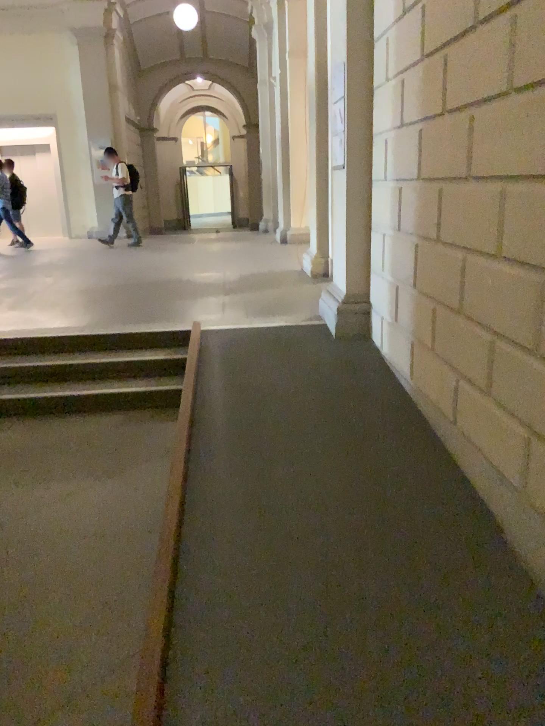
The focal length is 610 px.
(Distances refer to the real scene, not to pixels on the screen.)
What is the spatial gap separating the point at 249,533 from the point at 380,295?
7.04 feet

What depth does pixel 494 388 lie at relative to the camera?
2.31 metres

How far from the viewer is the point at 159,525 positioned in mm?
2736

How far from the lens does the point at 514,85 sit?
2.04 metres

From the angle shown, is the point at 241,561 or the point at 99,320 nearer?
the point at 241,561

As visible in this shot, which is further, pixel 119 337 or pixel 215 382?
pixel 119 337

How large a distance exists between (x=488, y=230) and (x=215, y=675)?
1.80 meters

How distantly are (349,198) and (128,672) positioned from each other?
11.6 ft

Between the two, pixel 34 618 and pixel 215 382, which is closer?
pixel 34 618

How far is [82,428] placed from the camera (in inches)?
153

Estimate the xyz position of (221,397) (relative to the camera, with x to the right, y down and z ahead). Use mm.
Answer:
(-288, 243, 3504)

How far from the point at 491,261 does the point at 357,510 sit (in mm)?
1112

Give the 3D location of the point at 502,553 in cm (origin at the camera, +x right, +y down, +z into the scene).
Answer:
(84, 72, 220)

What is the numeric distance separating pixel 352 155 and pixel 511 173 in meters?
2.51

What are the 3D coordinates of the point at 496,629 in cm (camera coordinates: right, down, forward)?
(69, 85, 187)

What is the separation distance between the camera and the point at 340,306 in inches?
181

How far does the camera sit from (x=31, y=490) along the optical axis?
10.2 feet

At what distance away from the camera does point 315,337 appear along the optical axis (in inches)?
173

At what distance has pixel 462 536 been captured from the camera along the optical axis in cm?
230

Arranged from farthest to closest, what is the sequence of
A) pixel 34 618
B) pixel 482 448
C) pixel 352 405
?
pixel 352 405 → pixel 482 448 → pixel 34 618

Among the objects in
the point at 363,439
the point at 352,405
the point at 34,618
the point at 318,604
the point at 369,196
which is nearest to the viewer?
the point at 318,604

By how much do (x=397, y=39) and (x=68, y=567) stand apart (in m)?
3.16

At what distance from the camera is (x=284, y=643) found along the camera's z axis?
1.85 meters
